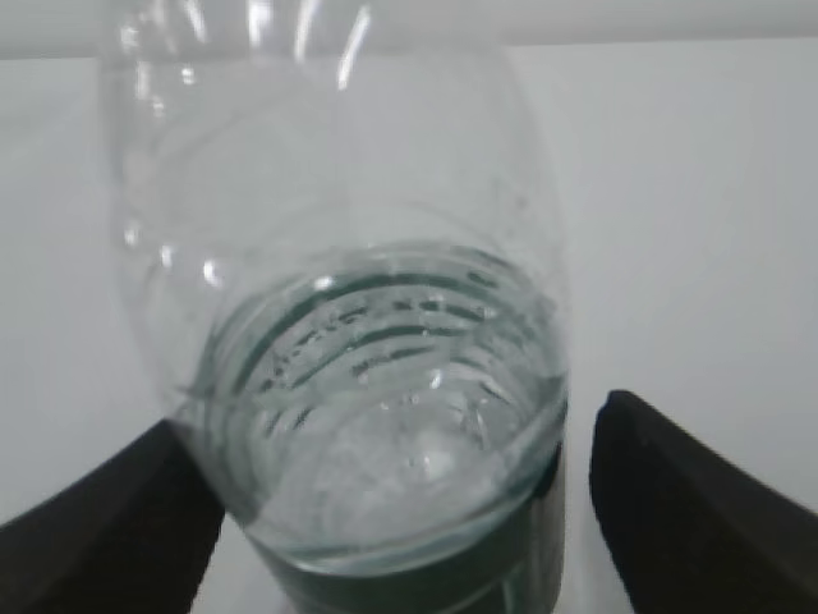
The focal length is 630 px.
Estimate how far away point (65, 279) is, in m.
0.275
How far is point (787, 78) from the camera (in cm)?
32.1
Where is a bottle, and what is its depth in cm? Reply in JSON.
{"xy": [336, 216], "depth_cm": 31.0}
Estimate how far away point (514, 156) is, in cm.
31.4
